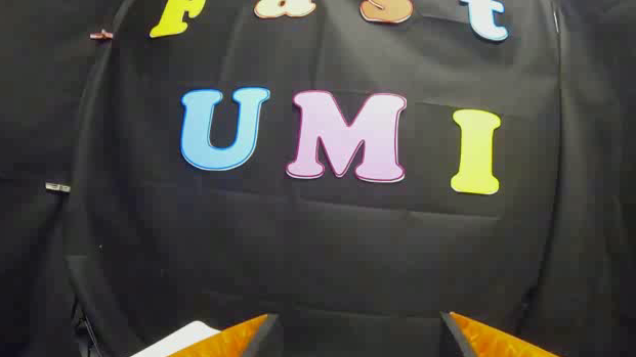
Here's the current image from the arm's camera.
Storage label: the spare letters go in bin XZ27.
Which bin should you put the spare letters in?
The spare letters go in bin XZ27.
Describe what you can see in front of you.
A black cloth backdrop fills most of the view, with colourful cut-out letters on it reading "Fast" above "UMI". Your two orange gripper fingers reach in from the bottom edge, and a white object pokes into view beside the left one.
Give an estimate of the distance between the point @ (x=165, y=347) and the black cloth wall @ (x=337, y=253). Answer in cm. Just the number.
54.3
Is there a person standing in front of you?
No, there is no person in view.
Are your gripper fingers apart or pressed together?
My gripper fingers are apart.
